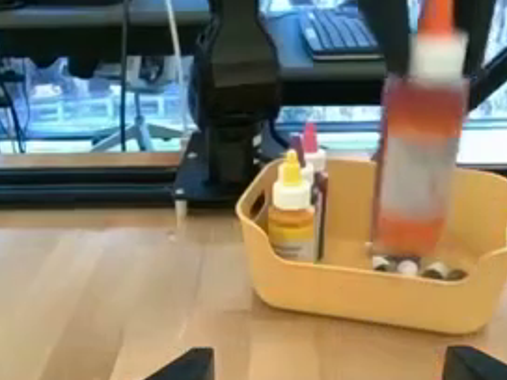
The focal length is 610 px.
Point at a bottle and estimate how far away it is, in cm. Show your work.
Location: (293, 215)
Endpoints: (290, 151), (290, 259)
Size in the image = 259 - 151 = 108 px
Physical size ≈ 7.9 cm
Distance = focal length · physical size / size in the image = 610 · 7.9 / 108 = 44.6 cm
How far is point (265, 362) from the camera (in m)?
0.42
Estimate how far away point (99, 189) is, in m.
0.65
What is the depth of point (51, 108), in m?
3.12
